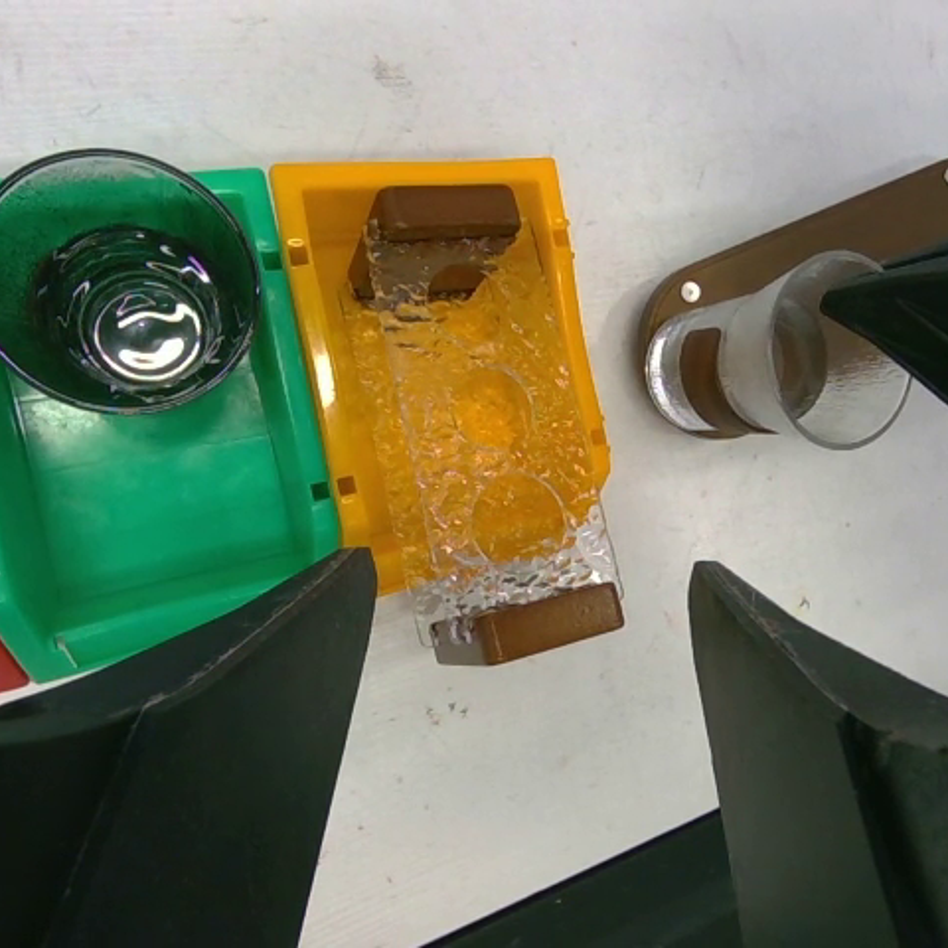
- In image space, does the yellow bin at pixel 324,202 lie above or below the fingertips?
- Above.
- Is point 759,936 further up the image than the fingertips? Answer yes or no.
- No.
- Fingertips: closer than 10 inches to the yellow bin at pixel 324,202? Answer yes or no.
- Yes.
